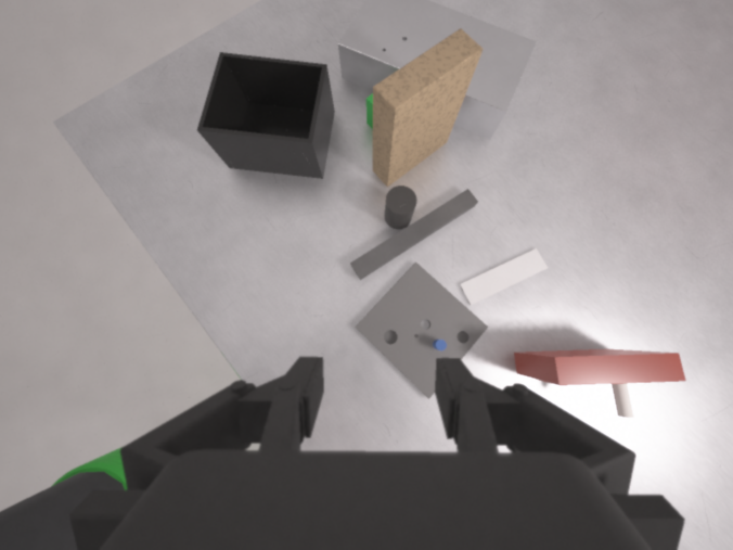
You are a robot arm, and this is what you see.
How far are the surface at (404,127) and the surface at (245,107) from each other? 234 mm
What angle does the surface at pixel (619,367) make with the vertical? 90°
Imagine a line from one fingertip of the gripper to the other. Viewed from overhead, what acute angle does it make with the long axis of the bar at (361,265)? 34°
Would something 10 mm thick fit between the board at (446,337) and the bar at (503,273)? Nope
